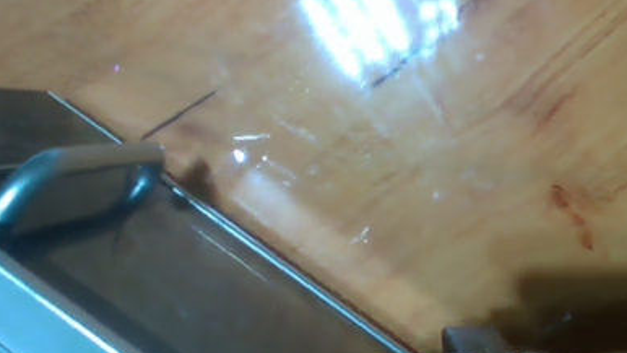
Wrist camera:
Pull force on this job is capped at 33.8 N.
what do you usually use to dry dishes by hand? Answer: A dish towel
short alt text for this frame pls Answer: Metal handle beside a shiny, wood-look surface
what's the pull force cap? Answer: 33.8 N
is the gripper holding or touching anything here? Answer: Nothing can be seen held or touched by the gripper in this view.
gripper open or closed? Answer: Can't tell, because the jaws aren't clearly visible in this view.
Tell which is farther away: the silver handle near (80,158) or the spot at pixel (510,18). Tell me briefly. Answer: Probably the spot at pixel (510,18).
